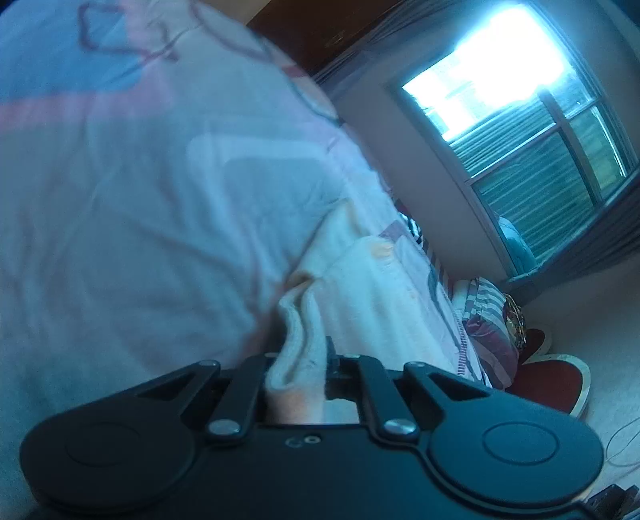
which of the point at (x=118, y=209) and the point at (x=386, y=81) does the camera see from farther away
(A) the point at (x=386, y=81)
(B) the point at (x=118, y=209)
=> A
Would the point at (x=236, y=234) be farther from the viewpoint than the point at (x=409, y=155)?
(A) No
(B) Yes
=> A
Need depth of the point at (x=277, y=321) from the camera.
(A) 223 millimetres
(B) 159 millimetres
=> B
I want to know how far the point at (x=409, y=155) is from the point at (x=277, y=321).
(A) 634 millimetres
(B) 1091 millimetres
(C) 1878 millimetres
=> C
